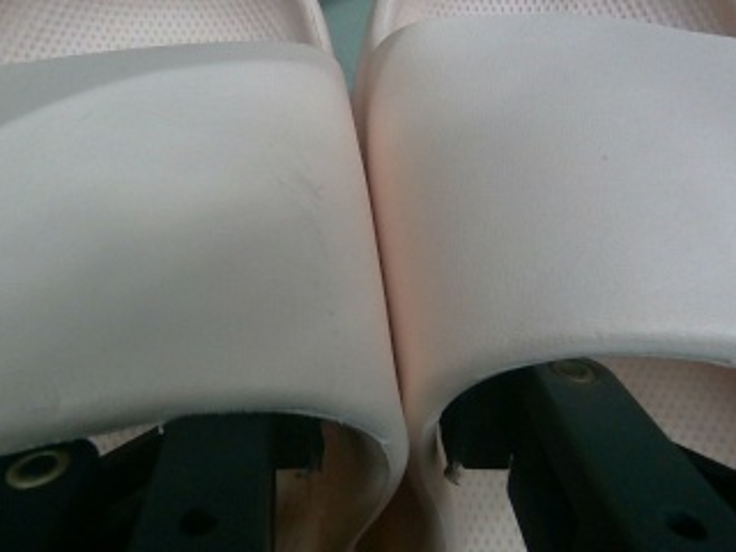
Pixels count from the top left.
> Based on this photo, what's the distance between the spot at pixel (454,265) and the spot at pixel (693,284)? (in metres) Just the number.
0.037
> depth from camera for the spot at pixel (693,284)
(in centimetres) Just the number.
8.4
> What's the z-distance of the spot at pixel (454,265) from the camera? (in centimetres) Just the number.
9.2
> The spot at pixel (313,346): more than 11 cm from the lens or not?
no
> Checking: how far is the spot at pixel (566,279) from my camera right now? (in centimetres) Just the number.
8.5
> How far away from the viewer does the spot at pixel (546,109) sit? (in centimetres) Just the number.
10.7
